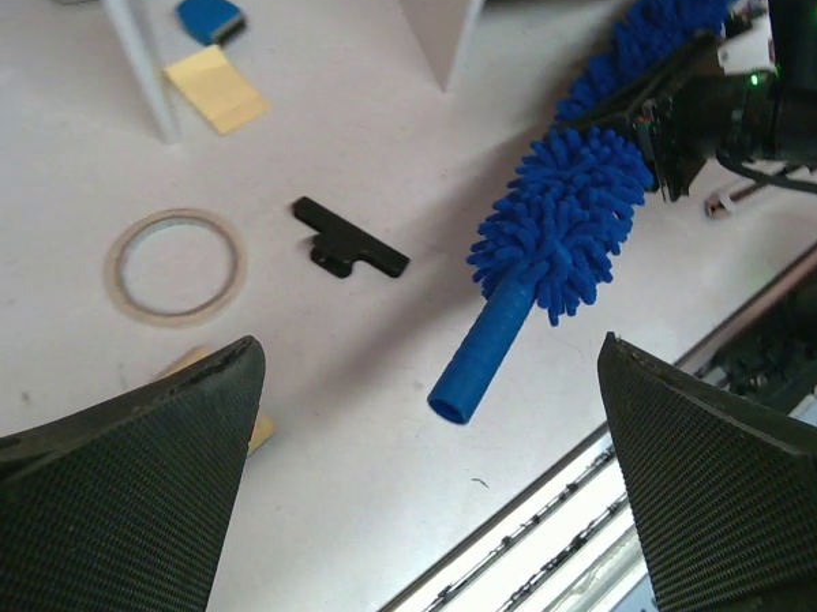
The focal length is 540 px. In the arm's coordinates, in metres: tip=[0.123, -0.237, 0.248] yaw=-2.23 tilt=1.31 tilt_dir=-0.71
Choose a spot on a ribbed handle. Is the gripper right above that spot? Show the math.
Ribbed handle: at (461, 386)
Going straight down, the gripper lands at: (364, 455)
Error right in the image ~ 0.034 m
Error up in the image ~ 0.016 m
Image right, in the arm's axes = (cos(yaw), sin(yaw)) = (cos(-2.23), sin(-2.23)) = (-0.612, -0.790)
Image up, in the arm's axes = (-sin(yaw), cos(yaw)) = (0.790, -0.612)
Move = error right * image right + error up * image up = 0.034 * (-0.612, -0.790) + 0.016 * (0.790, -0.612) = (-0.008, -0.037) m
Target = tip + move = (0.123, -0.237) + (-0.008, -0.037) = (0.115, -0.274) m
Length of the move = sqrt((-0.008)**2 + (-0.037)**2) = 0.038 m
Lined up (within 0.02 m)? 0.038 >= 0.02, so no
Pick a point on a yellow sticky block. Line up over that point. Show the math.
Yellow sticky block: at (205, 77)
Going straight down, the gripper lands at: (364, 455)
Error right in the image ~ -0.153 m
Error up in the image ~ 0.302 m
Image right, in the arm's axes = (cos(yaw), sin(yaw)) = (cos(-2.23), sin(-2.23)) = (-0.612, -0.790)
Image up, in the arm's axes = (-sin(yaw), cos(yaw)) = (0.790, -0.612)
Move = error right * image right + error up * image up = -0.153 * (-0.612, -0.790) + 0.302 * (0.790, -0.612) = (0.332, -0.064) m
Target = tip + move = (0.123, -0.237) + (0.332, -0.064) = (0.455, -0.301) m
Length of the move = sqrt(0.332**2 + (-0.064)**2) = 0.338 m
Lined up to begin with (within 0.02 m)? 0.338 >= 0.02, so no
